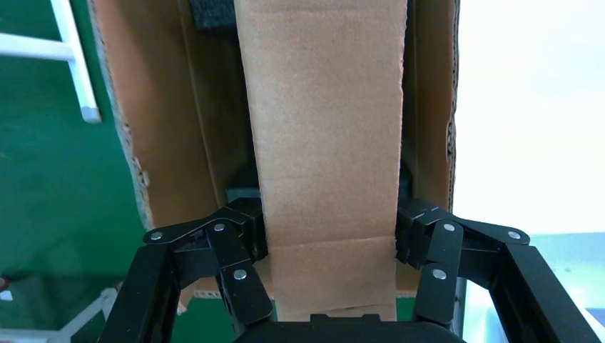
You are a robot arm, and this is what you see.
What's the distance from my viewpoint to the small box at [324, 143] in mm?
Around 114 mm.
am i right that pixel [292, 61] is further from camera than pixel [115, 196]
No.
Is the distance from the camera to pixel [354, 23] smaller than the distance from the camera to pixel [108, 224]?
Yes.
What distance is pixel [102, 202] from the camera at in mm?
Around 1310 mm.
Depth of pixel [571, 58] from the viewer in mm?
Around 396 mm.
